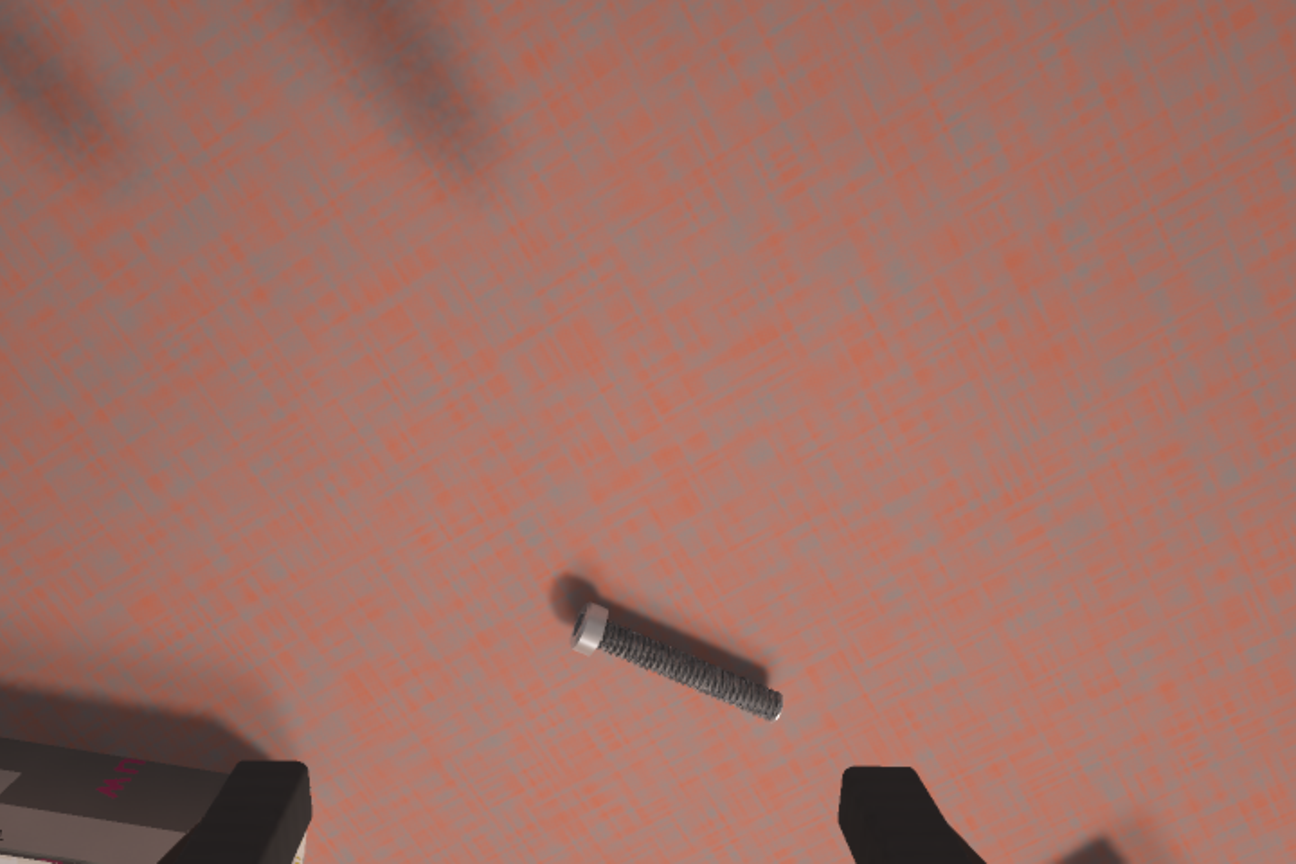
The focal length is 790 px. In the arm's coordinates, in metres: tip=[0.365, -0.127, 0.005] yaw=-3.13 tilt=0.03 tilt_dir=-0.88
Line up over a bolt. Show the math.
Bolt: at (672, 663)
Spot straight below the gripper: (583, 506)
Gap right in the picture ≈ 0.023 m
Gap up in the picture ≈ -0.037 m
Picture right, in the arm's axes = (cos(yaw), sin(yaw)) = (cos(-3.13), sin(-3.13)) = (-1.000, -0.012)
Picture up, in the arm's axes = (-sin(yaw), cos(yaw)) = (0.012, -1.000)
Move = gap right * picture right + gap up * picture up = 0.023 * (-1.000, -0.012) + (-0.037) * (0.012, -1.000) = (-0.023, 0.037) m
Goal = tip + move = (0.365, -0.127) + (-0.023, 0.037) = (0.342, -0.090) m
Length of the move = sqrt((-0.023)^2 + 0.037^2) = 0.044 m
Lined up to begin with (within 0.02 m)? 0.044 >= 0.02, so no
